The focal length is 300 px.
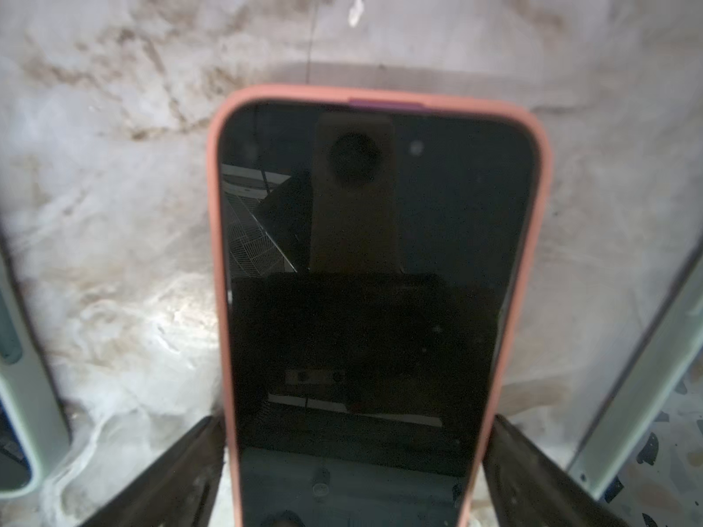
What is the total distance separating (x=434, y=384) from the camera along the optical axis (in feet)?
0.263

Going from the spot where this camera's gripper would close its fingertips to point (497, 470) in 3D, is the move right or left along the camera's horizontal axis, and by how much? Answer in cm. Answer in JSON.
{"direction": "right", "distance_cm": 4.2}

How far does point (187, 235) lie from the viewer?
0.255 ft

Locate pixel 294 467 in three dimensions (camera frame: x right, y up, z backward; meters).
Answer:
(-0.017, -0.057, -0.088)

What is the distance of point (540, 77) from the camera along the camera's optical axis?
67 millimetres

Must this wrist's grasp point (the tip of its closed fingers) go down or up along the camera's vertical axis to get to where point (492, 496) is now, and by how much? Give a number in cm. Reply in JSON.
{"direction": "down", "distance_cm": 1.7}

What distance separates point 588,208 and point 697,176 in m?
0.028

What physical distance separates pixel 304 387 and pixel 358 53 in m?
0.078

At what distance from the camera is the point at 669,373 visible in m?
0.080

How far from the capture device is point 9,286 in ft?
0.260

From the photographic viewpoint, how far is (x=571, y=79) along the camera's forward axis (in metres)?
0.067

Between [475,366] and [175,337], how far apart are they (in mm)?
85

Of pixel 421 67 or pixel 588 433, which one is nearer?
pixel 421 67

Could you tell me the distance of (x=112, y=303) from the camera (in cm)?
8.3

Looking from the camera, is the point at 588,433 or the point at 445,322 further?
the point at 588,433

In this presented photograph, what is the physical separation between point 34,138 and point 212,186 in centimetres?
4.7

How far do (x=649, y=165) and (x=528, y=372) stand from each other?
6.1 centimetres

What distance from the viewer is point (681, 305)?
0.080 meters

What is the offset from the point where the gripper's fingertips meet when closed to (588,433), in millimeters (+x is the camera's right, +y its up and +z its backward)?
(78, -3, -3)

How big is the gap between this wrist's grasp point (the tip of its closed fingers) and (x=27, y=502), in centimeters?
11.8

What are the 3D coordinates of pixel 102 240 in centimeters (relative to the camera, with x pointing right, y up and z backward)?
(-6.5, 0.6, -7.8)

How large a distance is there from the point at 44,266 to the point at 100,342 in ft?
0.077

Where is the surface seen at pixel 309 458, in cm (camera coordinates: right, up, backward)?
(-1.3, -5.4, -8.8)

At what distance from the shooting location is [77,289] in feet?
0.268
